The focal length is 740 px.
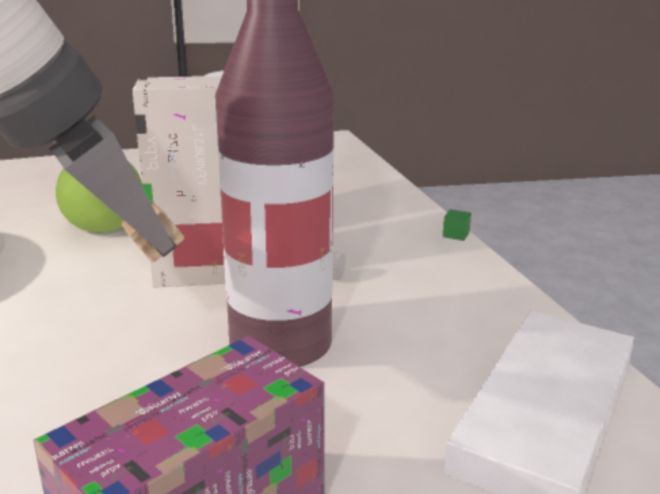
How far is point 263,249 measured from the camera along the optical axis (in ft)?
1.556

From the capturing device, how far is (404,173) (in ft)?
9.224

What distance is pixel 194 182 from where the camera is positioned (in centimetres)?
58.3

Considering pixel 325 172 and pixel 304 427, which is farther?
pixel 325 172

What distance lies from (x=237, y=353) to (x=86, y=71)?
164mm

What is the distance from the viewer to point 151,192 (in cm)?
58.2

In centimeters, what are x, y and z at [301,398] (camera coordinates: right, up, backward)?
(-1.4, -7.3, -35.8)

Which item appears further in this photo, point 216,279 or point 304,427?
point 216,279

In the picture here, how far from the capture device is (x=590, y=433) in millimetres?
420

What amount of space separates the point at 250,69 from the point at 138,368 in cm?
22.3

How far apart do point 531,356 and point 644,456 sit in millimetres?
89

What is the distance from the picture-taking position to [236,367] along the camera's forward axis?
0.377 meters

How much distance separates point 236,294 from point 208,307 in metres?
0.096

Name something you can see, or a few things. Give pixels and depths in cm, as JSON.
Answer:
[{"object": "box", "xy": [191, 459], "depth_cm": 31.7}, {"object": "block", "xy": [457, 225], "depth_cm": 70.3}, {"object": "bottle", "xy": [277, 156], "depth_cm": 44.7}]

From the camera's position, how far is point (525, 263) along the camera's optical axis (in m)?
2.262

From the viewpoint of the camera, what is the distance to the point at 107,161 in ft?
1.188

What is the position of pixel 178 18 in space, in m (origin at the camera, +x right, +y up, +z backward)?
(-0.497, 0.749, -2.381)

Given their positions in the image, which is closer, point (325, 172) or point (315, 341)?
point (325, 172)
